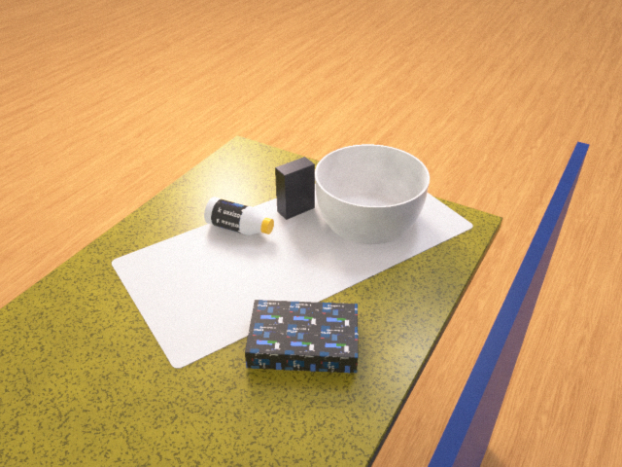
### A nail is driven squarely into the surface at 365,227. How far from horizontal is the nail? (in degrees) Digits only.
9

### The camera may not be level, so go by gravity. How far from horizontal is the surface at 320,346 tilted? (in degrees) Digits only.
0

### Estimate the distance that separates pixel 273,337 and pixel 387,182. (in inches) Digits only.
18.6

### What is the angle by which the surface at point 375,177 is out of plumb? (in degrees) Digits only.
18

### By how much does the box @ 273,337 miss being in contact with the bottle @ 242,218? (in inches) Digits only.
7.3

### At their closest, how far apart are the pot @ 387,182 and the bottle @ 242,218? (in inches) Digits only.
3.5

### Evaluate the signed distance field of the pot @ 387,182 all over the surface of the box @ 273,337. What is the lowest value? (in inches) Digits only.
6.7

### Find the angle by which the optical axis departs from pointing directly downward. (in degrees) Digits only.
51

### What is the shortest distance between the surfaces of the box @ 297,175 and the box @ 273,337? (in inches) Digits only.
10.0

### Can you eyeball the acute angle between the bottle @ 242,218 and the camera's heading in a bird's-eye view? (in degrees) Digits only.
66

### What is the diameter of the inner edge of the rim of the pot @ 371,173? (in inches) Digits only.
8.1

